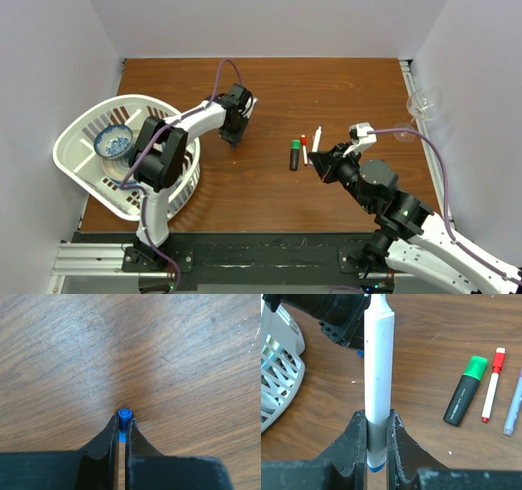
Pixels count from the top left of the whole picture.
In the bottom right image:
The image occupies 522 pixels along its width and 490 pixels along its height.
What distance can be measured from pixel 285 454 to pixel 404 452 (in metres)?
0.439

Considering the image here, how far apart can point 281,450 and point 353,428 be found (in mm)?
419

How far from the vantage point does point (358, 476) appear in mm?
81

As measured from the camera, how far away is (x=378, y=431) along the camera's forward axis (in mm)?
131

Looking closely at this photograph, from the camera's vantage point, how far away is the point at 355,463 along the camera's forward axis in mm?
79

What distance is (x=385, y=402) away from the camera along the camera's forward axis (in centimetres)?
12.5

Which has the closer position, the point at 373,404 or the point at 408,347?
the point at 373,404

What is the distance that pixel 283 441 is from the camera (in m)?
0.483

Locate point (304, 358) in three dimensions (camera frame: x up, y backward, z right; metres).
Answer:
(0.072, -0.554, -0.188)

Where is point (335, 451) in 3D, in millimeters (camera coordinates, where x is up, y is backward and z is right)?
(-20, -88, -19)

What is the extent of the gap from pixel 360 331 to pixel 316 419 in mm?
179

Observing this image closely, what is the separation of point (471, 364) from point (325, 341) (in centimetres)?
31.3

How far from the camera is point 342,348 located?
524 mm

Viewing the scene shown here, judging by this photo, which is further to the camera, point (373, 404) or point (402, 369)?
point (402, 369)

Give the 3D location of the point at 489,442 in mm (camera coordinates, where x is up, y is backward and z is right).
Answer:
(-66, -349, 129)

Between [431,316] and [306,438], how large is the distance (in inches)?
12.48

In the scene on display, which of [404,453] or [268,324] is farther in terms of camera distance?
[268,324]

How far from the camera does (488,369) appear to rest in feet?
1.277

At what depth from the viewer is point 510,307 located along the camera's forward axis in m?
0.418

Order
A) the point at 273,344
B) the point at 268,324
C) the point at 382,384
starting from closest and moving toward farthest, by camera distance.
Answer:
the point at 382,384 → the point at 268,324 → the point at 273,344

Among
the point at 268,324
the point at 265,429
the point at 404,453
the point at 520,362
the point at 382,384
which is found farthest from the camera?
the point at 265,429

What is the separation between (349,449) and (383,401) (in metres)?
0.038

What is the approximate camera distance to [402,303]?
1.676 feet
